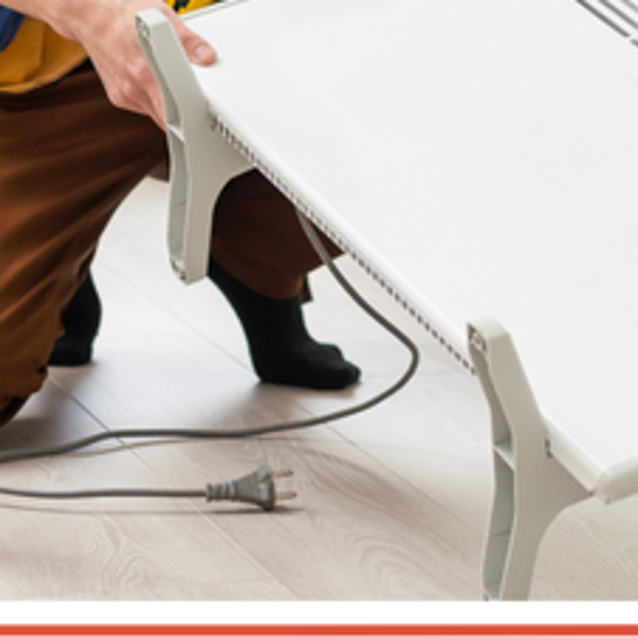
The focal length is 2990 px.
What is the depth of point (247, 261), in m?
3.002
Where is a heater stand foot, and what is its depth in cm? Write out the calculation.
Position in the image: (518, 470)
Endpoints: (503, 328), (526, 605)
Size in the image = √((526 - 503)² + (605 - 328)²) = 278 px
Real size ≈ 20.0 cm
Depth = focal length × real size / size in the image = 2990 × 20.0 / 278 = 215.1 cm
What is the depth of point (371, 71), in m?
2.393
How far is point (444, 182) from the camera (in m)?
2.303
